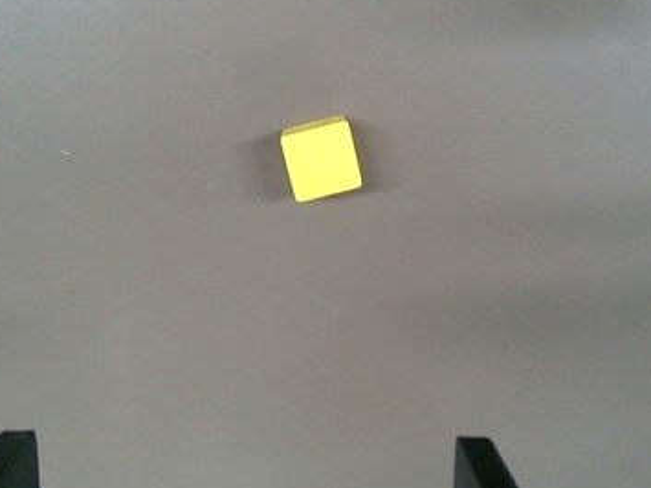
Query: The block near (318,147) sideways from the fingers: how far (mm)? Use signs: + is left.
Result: -27
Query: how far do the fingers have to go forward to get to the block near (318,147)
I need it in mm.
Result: 349
